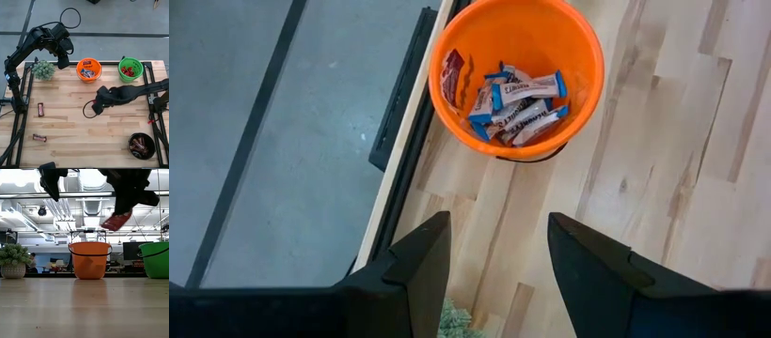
<question>How big is the sideways gap from the hand to the orange pail at (531, 36), and which way? In centimeters, please.</question>
<answer>right 5.7</answer>
<question>Tell me how far into the scene the orange pail at (531, 36) sits, measured from the camera. In centimeters, please. Leave out the unit.</question>
<answer>35.1</answer>
<question>I want to point straight at the orange pail at (531, 36). In my camera view, up or down?</question>
<answer>up</answer>
